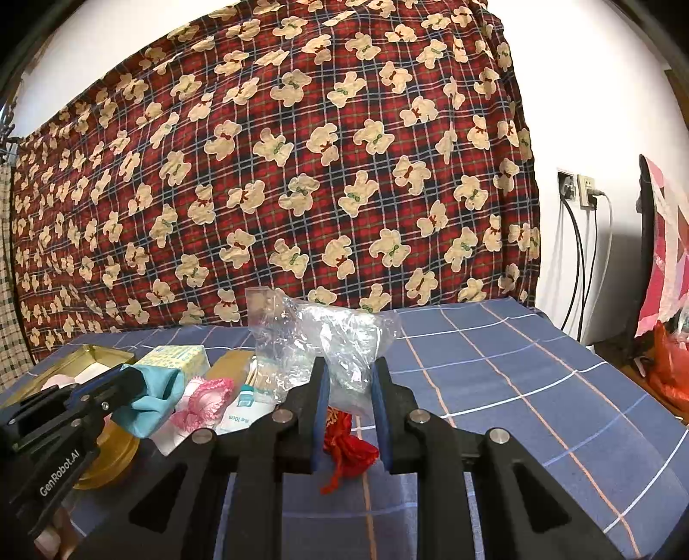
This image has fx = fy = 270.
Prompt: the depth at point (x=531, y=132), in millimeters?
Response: Around 422 mm.

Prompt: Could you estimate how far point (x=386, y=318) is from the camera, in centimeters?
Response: Around 12.4 cm.

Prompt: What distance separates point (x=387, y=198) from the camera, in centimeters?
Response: Around 44.9 cm.

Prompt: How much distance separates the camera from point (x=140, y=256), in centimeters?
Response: Around 42.6 cm.

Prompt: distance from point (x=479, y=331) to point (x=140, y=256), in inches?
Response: Around 26.1 in.

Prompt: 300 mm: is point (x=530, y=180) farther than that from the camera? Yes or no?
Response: Yes.

